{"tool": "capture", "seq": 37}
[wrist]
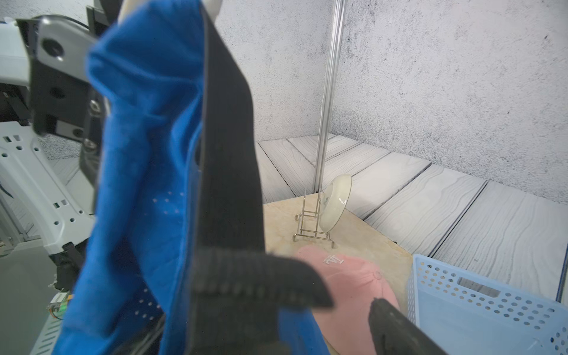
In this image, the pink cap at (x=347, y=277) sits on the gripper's right.
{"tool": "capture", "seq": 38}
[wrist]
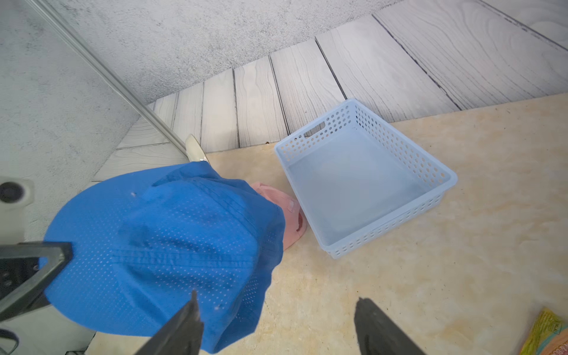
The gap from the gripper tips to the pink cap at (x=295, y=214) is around 35 cm.
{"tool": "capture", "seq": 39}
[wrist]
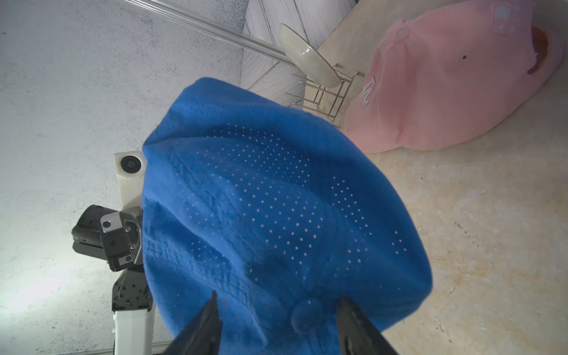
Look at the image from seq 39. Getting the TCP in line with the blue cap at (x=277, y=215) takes 0 cm left and 3 cm up.
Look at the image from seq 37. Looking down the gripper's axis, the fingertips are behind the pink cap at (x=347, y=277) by 20 cm.
